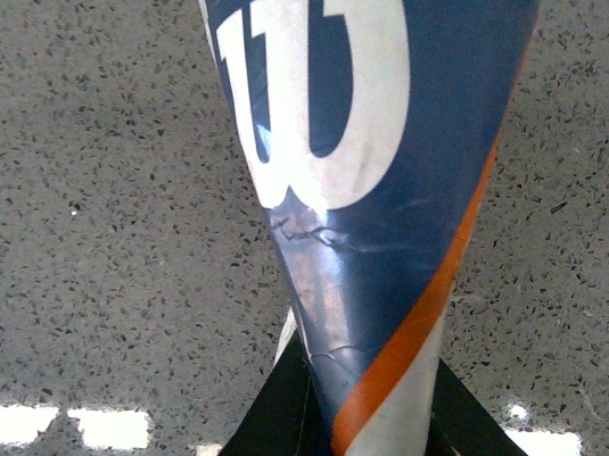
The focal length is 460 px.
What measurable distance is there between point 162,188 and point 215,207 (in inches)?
0.80

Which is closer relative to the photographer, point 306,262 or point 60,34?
point 306,262

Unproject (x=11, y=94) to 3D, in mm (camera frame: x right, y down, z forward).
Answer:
(-105, -48, 161)

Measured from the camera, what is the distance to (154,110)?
156 mm

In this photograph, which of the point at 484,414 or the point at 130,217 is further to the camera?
the point at 130,217

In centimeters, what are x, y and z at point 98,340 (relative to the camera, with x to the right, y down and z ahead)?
(-7.6, 4.1, 16.5)

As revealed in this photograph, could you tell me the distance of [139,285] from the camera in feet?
0.531

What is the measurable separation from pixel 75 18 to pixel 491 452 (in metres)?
0.176

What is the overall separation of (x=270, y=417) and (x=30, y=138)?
0.478ft

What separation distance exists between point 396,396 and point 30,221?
0.506 feet

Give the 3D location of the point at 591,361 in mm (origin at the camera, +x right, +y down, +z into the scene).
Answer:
(96, 45, 151)

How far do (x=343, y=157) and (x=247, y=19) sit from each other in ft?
0.078

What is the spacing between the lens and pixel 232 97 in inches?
2.71

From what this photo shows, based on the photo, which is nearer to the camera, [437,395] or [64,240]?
[437,395]

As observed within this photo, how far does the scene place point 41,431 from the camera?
170 mm

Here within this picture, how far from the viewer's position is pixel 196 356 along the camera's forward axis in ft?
0.533

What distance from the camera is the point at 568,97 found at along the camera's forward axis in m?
0.145

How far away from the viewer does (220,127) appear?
0.155 meters

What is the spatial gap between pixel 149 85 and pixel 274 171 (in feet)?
0.370

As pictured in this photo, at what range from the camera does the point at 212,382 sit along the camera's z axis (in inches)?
6.40

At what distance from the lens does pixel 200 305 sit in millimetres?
161
